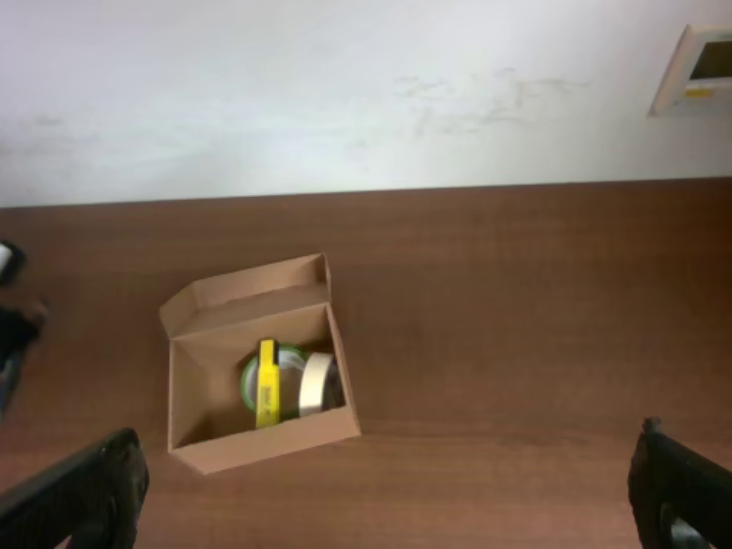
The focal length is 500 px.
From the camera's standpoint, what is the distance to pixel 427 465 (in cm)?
57.3

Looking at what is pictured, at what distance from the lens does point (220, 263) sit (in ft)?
2.558

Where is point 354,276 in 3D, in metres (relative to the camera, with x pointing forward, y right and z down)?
(0.738, -0.016, 0.003)

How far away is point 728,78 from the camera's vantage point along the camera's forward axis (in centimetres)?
62.4

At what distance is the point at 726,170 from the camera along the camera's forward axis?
76.7cm

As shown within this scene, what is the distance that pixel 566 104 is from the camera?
68.1 centimetres

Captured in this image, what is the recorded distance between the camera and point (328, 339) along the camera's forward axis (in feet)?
2.176

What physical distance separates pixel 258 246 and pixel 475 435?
1.424 ft

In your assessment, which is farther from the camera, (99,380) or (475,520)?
(99,380)

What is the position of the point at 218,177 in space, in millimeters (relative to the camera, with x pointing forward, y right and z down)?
(829, -242, -160)

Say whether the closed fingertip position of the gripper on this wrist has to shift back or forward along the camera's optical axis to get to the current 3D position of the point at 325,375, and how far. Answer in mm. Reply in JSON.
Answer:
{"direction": "forward", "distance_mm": 462}

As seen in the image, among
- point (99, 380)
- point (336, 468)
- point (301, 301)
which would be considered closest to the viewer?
point (336, 468)

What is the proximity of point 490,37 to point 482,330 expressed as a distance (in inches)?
14.79

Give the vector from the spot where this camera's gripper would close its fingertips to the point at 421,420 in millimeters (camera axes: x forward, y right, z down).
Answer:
(509, 64, 144)

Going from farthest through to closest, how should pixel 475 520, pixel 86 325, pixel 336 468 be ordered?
pixel 86 325
pixel 336 468
pixel 475 520

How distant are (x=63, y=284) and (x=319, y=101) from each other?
0.490m

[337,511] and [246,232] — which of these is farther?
[246,232]

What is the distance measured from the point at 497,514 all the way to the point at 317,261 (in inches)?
15.76

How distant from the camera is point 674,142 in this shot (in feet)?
2.379

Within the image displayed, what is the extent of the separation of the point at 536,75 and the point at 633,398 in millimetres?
434

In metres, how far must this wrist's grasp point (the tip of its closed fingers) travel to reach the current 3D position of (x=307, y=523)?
0.523

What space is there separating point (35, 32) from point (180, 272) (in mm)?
355

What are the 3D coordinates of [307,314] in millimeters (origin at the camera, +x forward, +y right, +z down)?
(615, -71, 50)

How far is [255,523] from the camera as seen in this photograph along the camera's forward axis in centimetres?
55.9

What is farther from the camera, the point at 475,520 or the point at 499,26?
the point at 499,26

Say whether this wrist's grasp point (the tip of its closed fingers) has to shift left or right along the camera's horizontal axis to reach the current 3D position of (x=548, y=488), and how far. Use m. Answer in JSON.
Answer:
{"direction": "right", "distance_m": 0.200}

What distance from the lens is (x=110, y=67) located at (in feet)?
2.186
